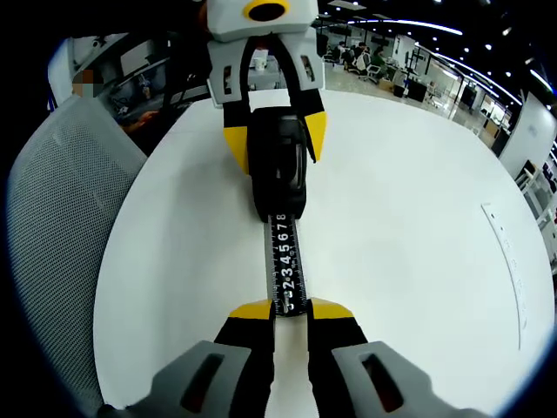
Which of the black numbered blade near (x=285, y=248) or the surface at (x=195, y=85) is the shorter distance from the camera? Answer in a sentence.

Of the two, the black numbered blade near (x=285, y=248) and the surface at (x=195, y=85), the one nearest the camera is the black numbered blade near (x=285, y=248).

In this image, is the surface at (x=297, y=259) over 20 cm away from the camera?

Nope.

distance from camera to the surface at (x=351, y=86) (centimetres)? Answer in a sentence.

Measured from the camera, the surface at (x=351, y=86) is 294.7 cm away.

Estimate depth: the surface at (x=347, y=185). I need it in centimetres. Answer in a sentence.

The distance between the lens and the surface at (x=347, y=185) is 19.7 cm.

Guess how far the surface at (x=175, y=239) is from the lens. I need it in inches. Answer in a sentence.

Along the camera's viewing axis, the surface at (x=175, y=239) is 6.1 in out.

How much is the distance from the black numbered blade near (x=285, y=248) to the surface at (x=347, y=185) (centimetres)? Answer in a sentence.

The estimated distance from the surface at (x=347, y=185) to the black numbered blade near (x=285, y=248) is 10.7 cm.

